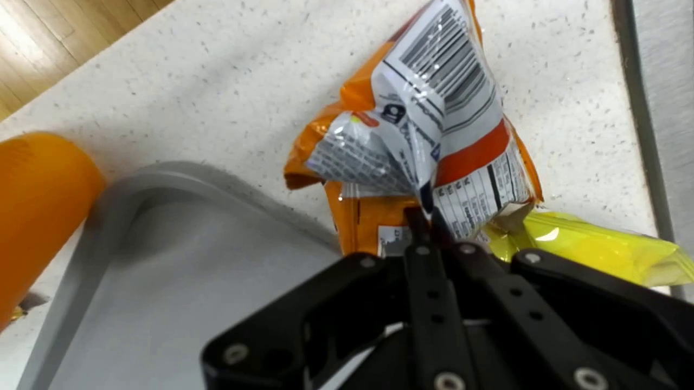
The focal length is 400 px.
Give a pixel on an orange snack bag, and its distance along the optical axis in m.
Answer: [461, 108], 0.147 m
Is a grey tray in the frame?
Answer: yes
